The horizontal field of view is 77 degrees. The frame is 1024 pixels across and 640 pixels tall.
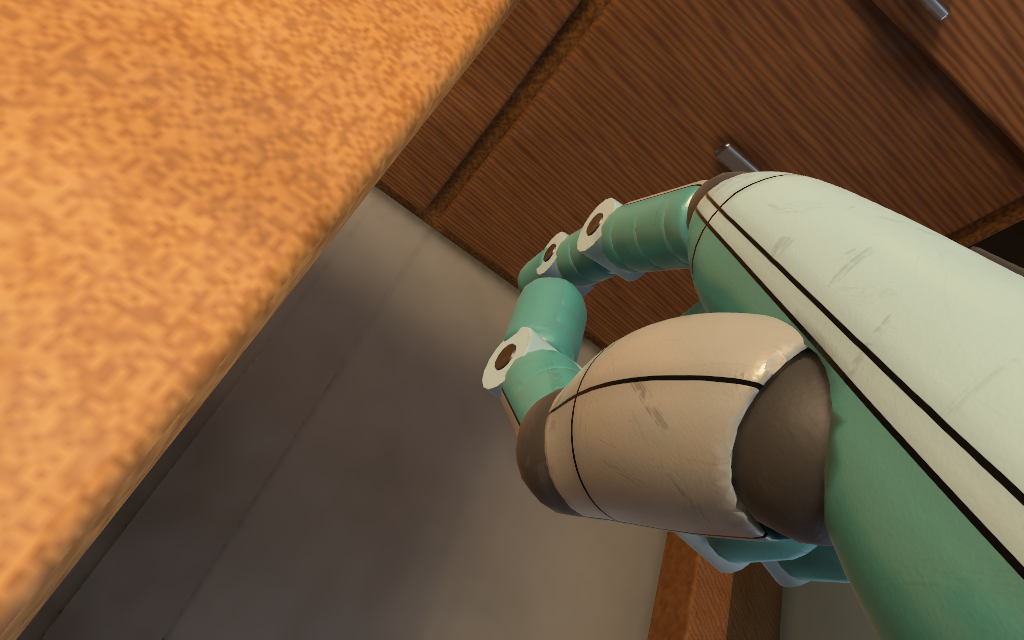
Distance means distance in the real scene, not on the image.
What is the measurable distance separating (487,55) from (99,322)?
1157 millimetres

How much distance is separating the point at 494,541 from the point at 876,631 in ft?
4.718

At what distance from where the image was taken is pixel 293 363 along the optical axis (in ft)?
4.474

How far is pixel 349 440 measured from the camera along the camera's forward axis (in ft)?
4.457

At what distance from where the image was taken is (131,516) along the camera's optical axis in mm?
1101

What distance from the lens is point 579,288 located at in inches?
8.66

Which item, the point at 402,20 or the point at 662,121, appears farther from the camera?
the point at 662,121

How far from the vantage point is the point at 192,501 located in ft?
3.788

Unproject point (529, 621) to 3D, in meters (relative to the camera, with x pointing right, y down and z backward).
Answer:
(0.038, 0.648, -1.392)

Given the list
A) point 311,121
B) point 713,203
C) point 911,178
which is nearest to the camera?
point 713,203

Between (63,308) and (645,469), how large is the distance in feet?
0.818

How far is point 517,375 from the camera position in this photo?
0.157 metres

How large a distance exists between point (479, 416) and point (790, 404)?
1.491 m

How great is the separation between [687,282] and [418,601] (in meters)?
0.918

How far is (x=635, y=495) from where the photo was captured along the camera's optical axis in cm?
10.2

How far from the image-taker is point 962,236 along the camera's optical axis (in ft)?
4.128

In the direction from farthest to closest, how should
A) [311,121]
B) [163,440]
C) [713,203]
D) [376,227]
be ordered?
[376,227] > [311,121] > [163,440] > [713,203]

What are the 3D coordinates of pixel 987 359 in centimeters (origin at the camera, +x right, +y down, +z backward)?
(4.8, 0.4, -6.6)

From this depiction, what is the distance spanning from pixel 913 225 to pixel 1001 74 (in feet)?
3.884

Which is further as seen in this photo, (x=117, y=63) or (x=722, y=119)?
(x=722, y=119)

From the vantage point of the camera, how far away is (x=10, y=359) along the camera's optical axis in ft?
0.771

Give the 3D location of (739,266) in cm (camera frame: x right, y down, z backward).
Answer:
(3.8, -0.9, -10.8)

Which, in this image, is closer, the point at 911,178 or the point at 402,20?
the point at 402,20
